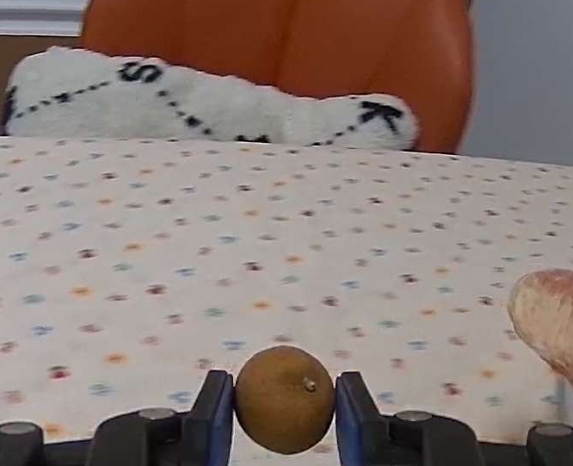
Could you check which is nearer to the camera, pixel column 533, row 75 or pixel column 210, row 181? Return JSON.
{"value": "pixel column 210, row 181"}
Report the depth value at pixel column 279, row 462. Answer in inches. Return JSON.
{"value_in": 9.3}
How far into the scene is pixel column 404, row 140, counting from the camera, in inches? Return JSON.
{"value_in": 26.8}
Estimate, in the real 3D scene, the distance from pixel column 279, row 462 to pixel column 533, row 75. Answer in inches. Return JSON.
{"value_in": 56.7}
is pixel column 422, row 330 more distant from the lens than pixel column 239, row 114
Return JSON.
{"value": false}
